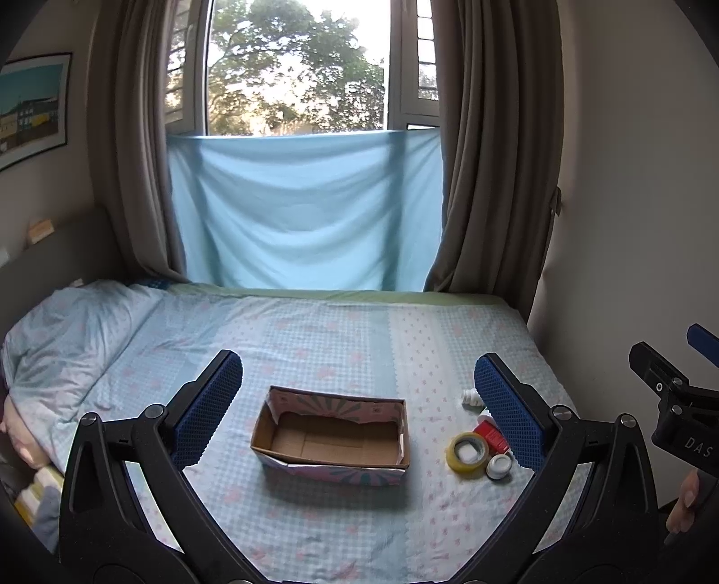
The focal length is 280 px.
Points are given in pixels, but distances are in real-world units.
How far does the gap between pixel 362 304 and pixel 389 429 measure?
0.52 meters

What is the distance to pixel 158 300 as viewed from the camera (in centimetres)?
97.8

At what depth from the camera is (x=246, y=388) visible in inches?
26.91

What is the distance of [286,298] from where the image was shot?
106.0 centimetres

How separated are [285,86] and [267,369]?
1.11m

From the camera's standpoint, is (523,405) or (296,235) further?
(296,235)

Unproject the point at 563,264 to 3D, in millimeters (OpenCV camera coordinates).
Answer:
(789, -41, 864)

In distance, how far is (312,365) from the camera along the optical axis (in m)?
0.78

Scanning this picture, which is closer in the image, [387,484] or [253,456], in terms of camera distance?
[387,484]

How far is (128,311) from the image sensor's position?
2.633ft

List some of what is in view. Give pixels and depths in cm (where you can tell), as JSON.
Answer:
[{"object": "yellow tape roll", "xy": [468, 452], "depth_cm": 51.7}, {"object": "empty cardboard box", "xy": [333, 438], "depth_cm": 57.1}, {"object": "red box", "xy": [492, 438], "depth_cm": 51.2}, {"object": "small white jar", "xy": [499, 467], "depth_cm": 43.6}, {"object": "blue cloth", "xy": [306, 216], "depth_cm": 118.0}, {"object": "pillow", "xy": [68, 333]}]

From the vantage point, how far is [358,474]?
44.5 centimetres

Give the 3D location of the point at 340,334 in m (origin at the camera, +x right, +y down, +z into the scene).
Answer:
(-0.062, 0.194, 0.896)

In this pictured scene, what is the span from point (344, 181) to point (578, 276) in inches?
39.37

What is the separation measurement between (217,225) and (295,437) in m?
1.05

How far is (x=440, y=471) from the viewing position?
0.49 m

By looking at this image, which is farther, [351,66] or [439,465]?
[351,66]

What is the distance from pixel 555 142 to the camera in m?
0.76
